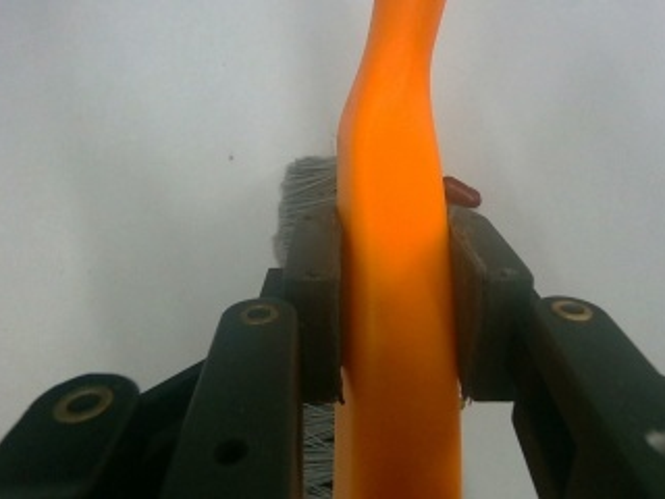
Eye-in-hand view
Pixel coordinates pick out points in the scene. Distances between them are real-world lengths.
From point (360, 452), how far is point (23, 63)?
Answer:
192 millimetres
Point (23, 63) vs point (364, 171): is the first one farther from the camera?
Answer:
yes
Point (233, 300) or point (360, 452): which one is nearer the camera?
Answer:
point (360, 452)
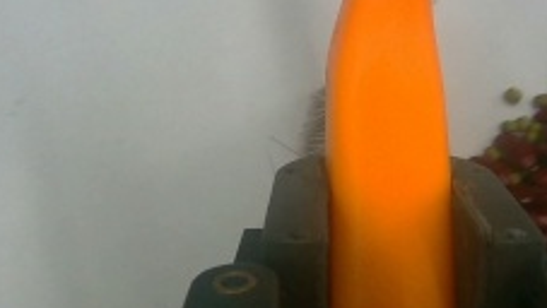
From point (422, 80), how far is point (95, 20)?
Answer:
137 millimetres
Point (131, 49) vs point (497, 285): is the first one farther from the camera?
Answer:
yes
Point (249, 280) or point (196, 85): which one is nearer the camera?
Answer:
point (249, 280)
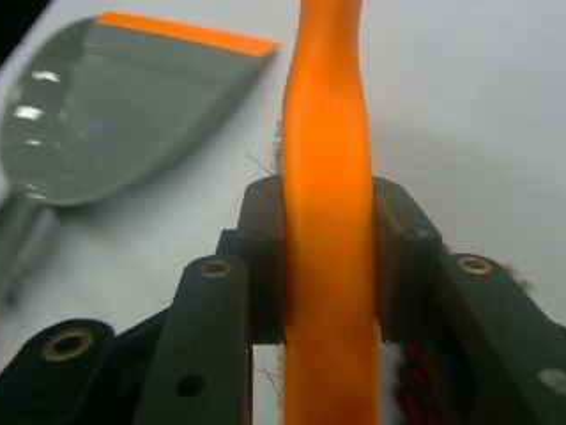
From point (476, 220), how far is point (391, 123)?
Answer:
62 millimetres
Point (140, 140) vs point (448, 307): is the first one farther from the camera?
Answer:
yes
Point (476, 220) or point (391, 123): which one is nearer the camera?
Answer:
point (476, 220)
